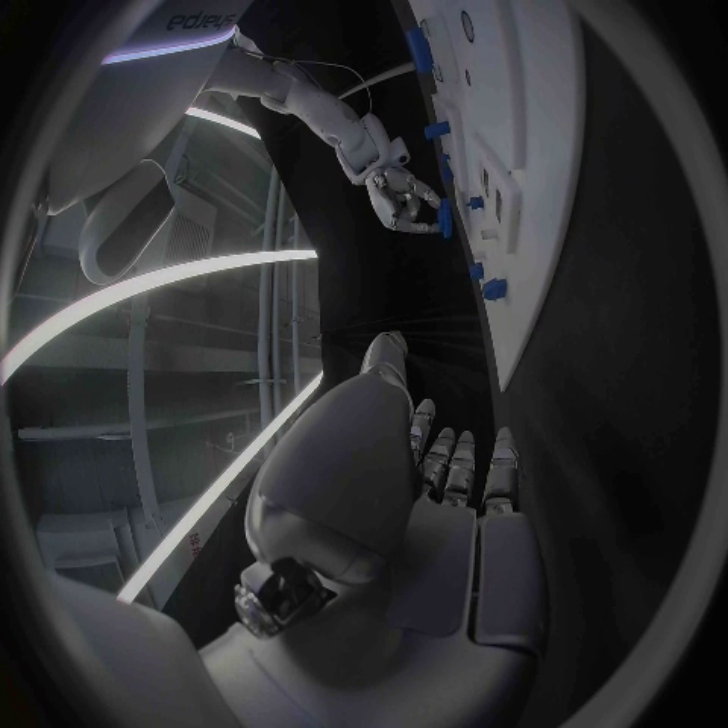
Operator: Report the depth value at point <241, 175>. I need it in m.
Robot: 2.15 metres
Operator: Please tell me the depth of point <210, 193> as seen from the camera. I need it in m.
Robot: 1.77 metres
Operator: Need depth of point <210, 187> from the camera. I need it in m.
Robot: 1.76 metres
